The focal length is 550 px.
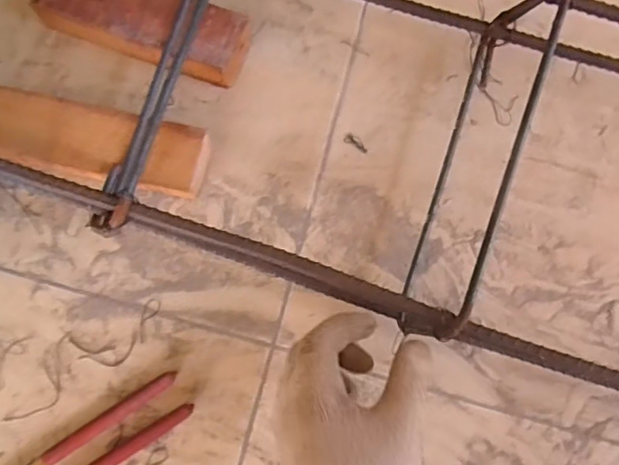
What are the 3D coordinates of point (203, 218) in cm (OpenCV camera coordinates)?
(-10.0, -1.4, 51.0)

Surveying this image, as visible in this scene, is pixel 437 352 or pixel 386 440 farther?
pixel 437 352

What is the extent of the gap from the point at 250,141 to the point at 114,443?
0.294 meters

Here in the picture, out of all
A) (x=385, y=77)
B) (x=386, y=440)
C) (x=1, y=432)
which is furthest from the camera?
(x=385, y=77)

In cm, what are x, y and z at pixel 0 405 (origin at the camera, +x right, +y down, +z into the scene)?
(-26.3, 14.6, 46.4)

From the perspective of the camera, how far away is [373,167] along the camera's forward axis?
1.721ft

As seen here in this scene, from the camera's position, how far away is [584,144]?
0.541 meters

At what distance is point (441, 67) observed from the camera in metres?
0.545

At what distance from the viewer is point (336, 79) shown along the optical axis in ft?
1.767

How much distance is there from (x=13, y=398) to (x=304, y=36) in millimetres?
428

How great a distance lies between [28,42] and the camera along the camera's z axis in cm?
54.3

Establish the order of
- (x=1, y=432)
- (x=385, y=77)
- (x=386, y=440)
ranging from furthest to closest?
(x=385, y=77), (x=1, y=432), (x=386, y=440)

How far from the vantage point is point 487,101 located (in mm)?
534

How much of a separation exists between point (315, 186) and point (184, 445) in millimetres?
255

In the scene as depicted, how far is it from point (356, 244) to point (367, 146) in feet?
0.317

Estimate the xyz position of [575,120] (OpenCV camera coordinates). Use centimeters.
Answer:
(26.4, -11.2, 54.8)

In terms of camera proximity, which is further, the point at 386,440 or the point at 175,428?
the point at 175,428

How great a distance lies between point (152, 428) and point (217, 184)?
0.223 meters

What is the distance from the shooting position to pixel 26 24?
1.785 ft

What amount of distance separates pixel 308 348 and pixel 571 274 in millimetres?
276

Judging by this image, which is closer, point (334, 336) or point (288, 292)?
point (334, 336)

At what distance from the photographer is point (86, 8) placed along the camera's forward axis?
0.494m

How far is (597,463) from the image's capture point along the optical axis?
1.574 feet
